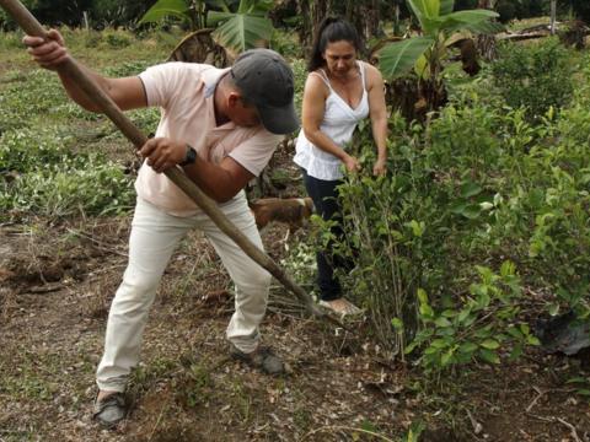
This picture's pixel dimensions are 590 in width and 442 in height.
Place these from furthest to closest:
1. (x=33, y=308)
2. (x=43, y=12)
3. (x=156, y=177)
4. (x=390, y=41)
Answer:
1. (x=43, y=12)
2. (x=390, y=41)
3. (x=33, y=308)
4. (x=156, y=177)

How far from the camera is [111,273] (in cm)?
438

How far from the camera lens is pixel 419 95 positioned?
4.29 m

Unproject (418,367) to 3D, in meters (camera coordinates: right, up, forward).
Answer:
(0.59, -0.70, 3.31)

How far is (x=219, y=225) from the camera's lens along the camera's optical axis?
2.64 metres

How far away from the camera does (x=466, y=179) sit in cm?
295

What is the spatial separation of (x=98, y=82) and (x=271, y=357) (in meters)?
1.53

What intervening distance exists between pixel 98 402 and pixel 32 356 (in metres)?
0.70

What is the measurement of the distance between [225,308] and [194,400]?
90cm

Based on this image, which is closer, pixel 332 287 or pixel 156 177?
pixel 156 177

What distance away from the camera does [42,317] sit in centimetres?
384

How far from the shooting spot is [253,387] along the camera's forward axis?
10.4 feet

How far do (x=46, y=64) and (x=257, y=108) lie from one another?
0.75m

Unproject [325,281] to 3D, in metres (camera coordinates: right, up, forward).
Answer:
(0.16, -0.33, 3.79)

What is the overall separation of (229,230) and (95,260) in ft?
7.22

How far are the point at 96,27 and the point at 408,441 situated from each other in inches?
1141

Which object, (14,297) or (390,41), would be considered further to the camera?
(390,41)

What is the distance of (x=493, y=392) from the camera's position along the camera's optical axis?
3.27 meters

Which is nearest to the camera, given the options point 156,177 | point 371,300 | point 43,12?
point 156,177

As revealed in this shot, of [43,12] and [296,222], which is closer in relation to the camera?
[296,222]

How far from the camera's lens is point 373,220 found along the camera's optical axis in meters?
3.22

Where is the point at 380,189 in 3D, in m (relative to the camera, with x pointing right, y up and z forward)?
(0.38, 0.14, 3.06)

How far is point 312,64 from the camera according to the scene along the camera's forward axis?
361 centimetres
